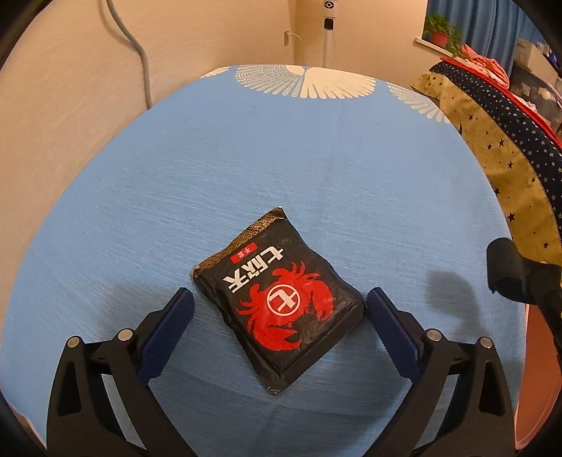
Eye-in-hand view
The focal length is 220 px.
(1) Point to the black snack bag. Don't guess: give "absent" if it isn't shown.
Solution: column 277, row 302
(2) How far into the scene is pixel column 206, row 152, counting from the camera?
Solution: 182mm
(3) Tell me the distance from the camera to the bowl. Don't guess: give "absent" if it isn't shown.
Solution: absent
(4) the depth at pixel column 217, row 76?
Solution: 318mm
